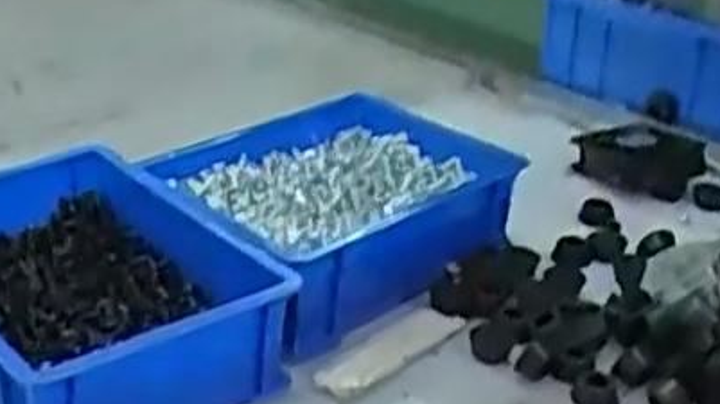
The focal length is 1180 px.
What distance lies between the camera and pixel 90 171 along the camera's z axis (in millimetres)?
674

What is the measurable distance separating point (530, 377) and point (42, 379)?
0.250 meters

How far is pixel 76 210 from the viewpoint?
2.215 feet

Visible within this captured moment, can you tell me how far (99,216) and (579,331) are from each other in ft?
0.899

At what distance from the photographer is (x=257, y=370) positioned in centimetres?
57.7

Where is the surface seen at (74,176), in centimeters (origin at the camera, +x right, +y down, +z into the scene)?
(-16.2, -1.4, 67.3)

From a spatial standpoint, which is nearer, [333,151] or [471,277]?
[471,277]

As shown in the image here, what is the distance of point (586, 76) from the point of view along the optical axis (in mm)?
980

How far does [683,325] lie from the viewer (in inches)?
24.24

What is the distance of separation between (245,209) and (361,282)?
0.097 meters

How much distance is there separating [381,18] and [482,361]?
0.691 m

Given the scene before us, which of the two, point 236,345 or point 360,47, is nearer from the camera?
point 236,345

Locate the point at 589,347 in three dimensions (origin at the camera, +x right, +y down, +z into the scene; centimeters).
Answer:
(12.1, 7.7, 62.3)

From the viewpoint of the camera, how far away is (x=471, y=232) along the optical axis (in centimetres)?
69.1

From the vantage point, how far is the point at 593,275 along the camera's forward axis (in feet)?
2.311

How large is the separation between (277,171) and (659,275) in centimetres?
23.8

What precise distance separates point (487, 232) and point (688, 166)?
206mm

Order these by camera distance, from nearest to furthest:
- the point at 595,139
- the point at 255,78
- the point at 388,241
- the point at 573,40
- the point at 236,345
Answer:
the point at 236,345 → the point at 388,241 → the point at 595,139 → the point at 573,40 → the point at 255,78

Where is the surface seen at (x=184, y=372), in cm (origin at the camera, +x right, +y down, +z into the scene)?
(-8.1, 7.9, 54.6)

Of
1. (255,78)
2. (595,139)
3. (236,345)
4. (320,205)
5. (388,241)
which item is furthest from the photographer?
(255,78)

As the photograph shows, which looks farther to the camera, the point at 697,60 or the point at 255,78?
the point at 255,78

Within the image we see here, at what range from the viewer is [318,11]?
1204 millimetres

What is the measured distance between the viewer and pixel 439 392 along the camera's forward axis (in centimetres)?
60.0
